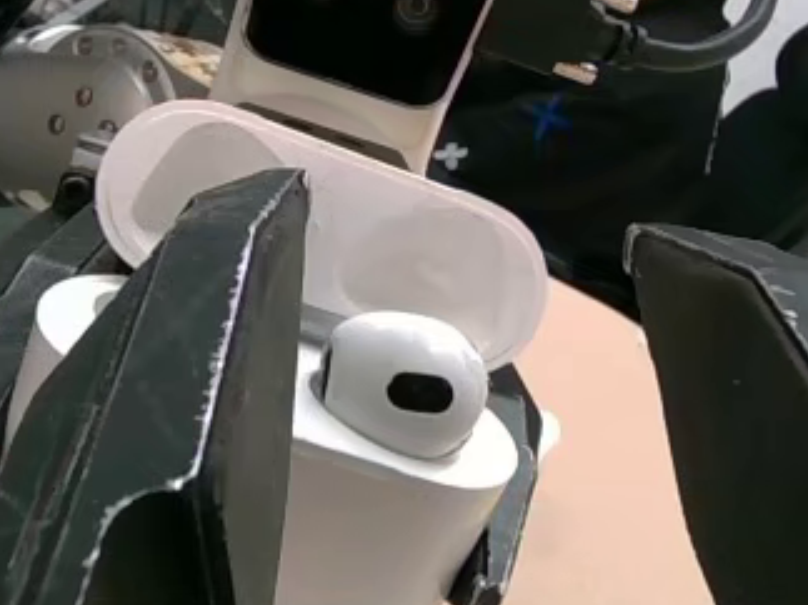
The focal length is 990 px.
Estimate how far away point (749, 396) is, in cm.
7.5
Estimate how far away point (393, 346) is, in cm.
10.7
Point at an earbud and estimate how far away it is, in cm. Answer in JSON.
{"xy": [404, 381], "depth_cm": 10.6}
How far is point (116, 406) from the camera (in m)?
0.061
